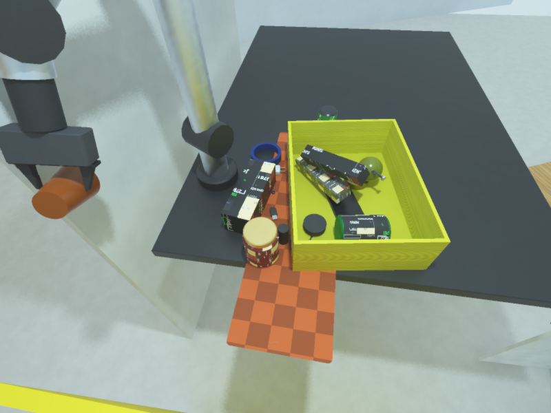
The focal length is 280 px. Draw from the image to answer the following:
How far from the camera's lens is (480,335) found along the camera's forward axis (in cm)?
137.6

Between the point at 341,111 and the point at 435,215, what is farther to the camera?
the point at 341,111

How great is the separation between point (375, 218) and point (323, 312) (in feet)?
0.768

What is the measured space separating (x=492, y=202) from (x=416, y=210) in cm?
26.3

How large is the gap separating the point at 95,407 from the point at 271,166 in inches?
22.82

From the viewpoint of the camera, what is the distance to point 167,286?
1.075 m

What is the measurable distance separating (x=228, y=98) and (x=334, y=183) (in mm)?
625

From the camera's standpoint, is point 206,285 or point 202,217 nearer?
point 202,217

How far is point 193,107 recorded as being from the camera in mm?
611

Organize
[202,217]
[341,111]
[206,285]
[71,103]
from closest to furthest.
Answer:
1. [71,103]
2. [202,217]
3. [341,111]
4. [206,285]

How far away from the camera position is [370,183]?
0.795m

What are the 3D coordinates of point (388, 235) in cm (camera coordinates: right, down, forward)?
(24.7, 6.2, 61.2)

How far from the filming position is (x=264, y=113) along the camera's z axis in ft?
3.370

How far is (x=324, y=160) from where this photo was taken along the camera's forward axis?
70.4 cm

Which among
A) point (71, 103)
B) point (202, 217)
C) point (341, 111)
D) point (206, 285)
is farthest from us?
point (206, 285)

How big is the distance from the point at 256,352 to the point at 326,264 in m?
0.960

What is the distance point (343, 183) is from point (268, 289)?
317 millimetres

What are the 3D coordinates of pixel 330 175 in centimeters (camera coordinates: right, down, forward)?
(14.4, -8.2, 73.7)

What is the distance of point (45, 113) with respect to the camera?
1.347 feet

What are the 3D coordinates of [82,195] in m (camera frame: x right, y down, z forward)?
(-0.341, -0.020, 0.495)

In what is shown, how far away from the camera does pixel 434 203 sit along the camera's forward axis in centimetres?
74.9

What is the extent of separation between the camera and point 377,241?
54.3 centimetres

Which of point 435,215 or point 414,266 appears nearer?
point 435,215
